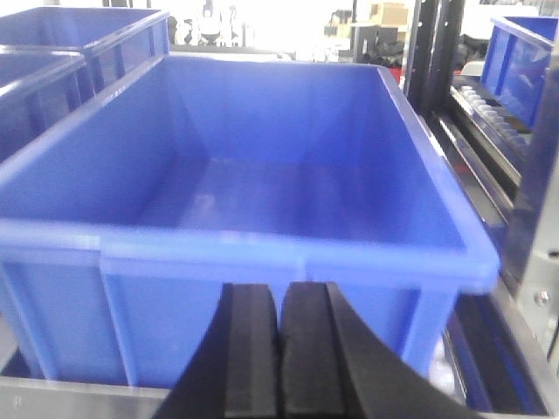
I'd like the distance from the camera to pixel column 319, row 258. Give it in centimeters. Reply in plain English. From where the picture was taken, pixel column 319, row 258 is about 26.2 centimeters away.
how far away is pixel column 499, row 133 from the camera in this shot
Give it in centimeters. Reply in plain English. From the lens, pixel column 499, row 133 is about 88.2 centimeters away.
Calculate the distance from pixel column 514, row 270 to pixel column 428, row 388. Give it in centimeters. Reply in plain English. Taking depth into account, pixel column 514, row 270 and pixel column 428, row 388 are 42.8 centimeters apart.
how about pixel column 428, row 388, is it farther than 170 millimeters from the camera No
